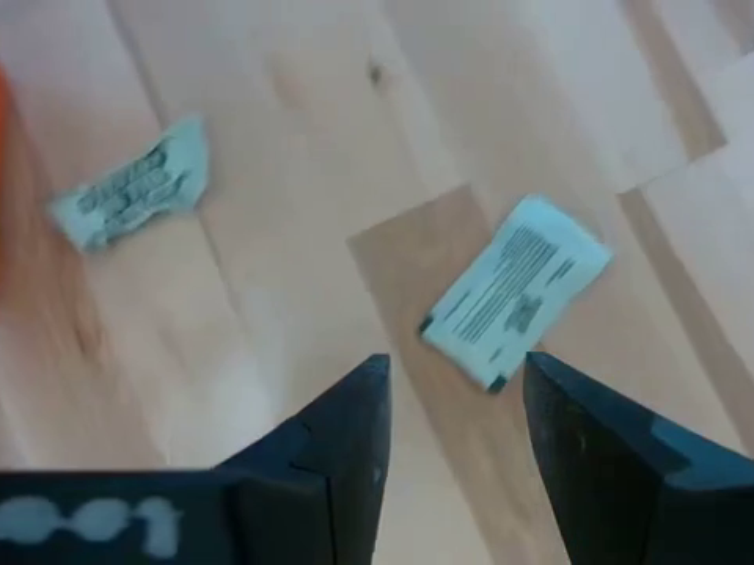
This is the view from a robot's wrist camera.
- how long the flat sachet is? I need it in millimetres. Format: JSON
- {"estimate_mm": 63}
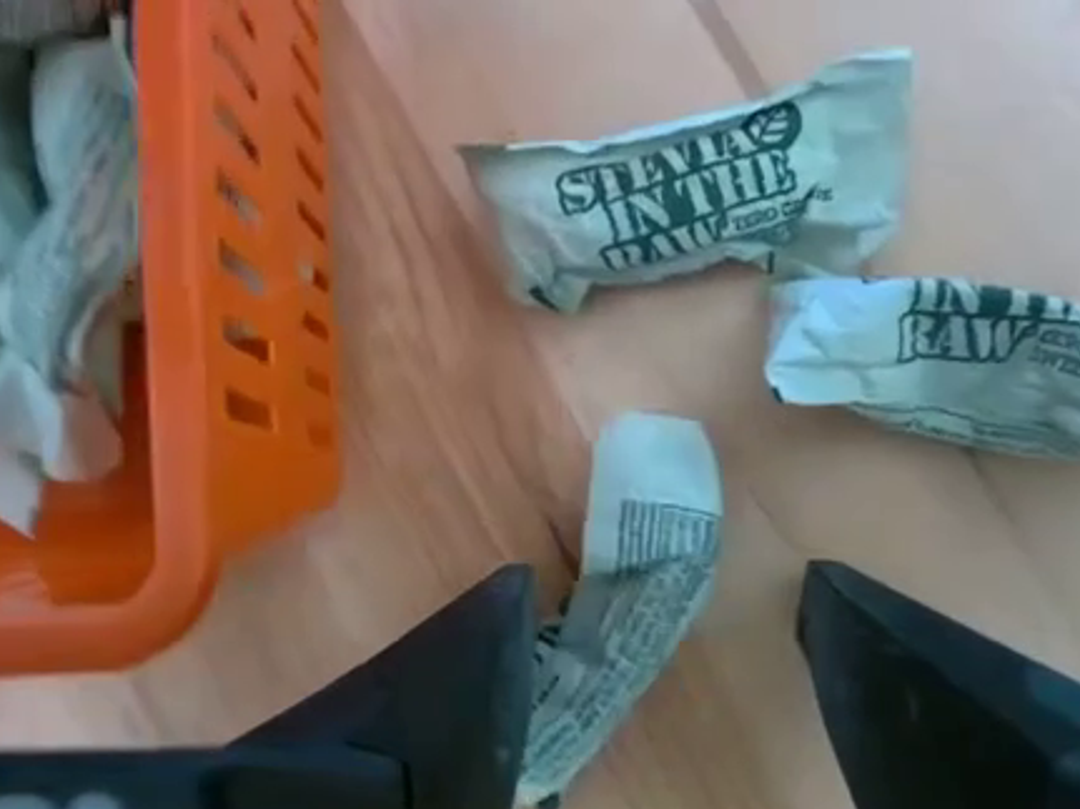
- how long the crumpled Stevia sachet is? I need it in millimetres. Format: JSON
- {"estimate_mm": 49}
